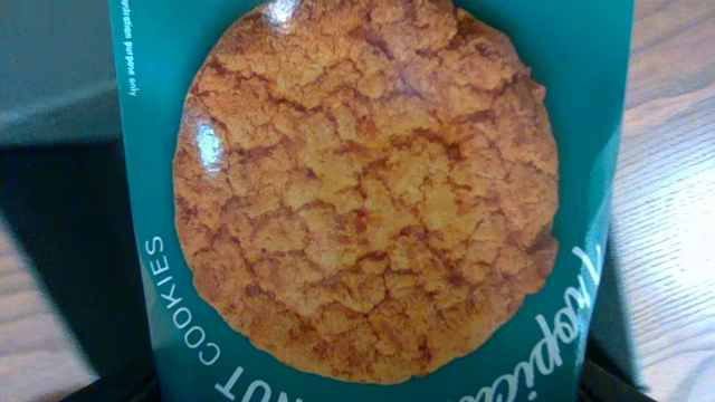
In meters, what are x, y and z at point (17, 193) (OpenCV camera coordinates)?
(-0.107, -0.002, 0.112)

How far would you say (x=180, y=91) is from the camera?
61 millimetres

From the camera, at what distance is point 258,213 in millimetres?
58

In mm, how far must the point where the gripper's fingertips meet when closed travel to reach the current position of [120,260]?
114

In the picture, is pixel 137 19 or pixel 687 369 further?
pixel 687 369

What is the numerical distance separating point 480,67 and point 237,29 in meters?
0.04

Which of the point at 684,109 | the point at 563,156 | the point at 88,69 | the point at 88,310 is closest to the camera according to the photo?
the point at 563,156

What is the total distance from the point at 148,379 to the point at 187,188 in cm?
3.4

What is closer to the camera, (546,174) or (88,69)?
(546,174)

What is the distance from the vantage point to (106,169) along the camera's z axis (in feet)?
0.53

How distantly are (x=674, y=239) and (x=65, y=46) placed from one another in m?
0.33

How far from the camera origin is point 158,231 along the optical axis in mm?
61

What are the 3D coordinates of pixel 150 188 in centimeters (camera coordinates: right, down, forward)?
(-3.6, -0.2, 6.1)

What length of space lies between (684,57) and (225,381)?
29.2 cm

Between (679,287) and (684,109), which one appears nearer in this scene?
(684,109)

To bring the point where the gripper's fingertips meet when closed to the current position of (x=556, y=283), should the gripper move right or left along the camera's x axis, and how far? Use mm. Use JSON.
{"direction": "right", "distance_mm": 31}

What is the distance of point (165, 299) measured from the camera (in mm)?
61

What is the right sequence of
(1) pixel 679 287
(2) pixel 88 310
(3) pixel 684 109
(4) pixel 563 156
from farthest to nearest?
(1) pixel 679 287 > (3) pixel 684 109 > (2) pixel 88 310 > (4) pixel 563 156

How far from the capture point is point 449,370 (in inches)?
2.22

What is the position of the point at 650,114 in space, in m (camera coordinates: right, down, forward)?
(0.178, -0.053, 0.220)

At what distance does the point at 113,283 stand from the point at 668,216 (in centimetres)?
31.5

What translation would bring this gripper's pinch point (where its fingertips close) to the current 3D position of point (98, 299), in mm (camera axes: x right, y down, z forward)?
(-95, 2, 36)

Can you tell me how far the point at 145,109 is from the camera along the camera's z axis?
61 mm

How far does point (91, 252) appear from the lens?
13.5 centimetres

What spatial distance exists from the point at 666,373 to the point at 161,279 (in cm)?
34.4

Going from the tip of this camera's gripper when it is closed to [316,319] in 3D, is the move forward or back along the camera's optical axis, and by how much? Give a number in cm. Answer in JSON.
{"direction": "back", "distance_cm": 3.7}

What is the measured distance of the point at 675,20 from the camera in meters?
0.21
